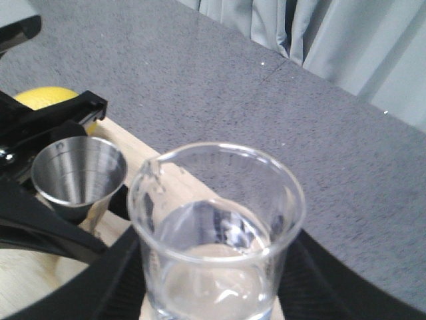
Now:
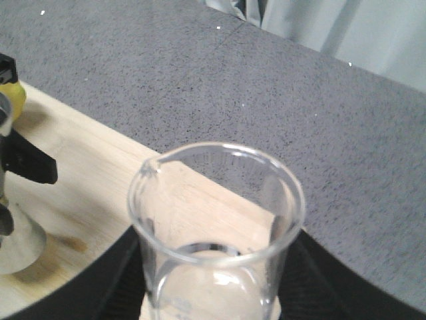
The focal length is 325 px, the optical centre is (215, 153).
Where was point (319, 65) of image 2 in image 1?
[356, 110]
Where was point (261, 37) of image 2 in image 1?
[303, 77]
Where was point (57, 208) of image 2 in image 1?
[116, 231]
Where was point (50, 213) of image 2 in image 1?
[110, 235]
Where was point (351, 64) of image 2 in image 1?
[386, 112]
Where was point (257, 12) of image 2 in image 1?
[300, 52]
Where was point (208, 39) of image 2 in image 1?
[253, 74]
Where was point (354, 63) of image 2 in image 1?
[390, 111]
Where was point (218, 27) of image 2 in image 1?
[262, 63]
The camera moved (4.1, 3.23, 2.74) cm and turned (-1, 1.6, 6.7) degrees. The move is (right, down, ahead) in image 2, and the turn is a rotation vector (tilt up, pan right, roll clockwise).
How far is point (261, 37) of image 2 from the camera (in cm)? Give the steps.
Match in image 1: (303, 77)
Lens distortion: small
Corrected for the turn = (303, 77) rotated by (1, -1.6, -6.7) degrees = (284, 62)
Parallax in y = 62 - 37 = 25 px
Pixels from centre = 62 - 153 = -91 px
Depth = (focal length × move down - pixels from centre × move ahead) / parallax = (325 × 3.23 - (-91) × 2.74) / 25 = (1049.75 - (-249.34)) / 25 = 1299.09 / 25 = 52.0 cm
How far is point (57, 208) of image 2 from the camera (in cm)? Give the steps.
Match in image 1: (116, 231)
Lens distortion: small
Corrected for the turn = (116, 231) rotated by (1, -1.6, -6.7) degrees = (116, 237)
Parallax in x = 116 - 57 = 59 px
Pixels from centre = 116 - 215 = -99 px
Depth = (focal length × move right - pixels from centre × move ahead) / parallax = (325 × 4.1 - (-99) × 2.74) / 59 = (1332.5 - (-271.26)) / 59 = 1603.76 / 59 = 27.2 cm
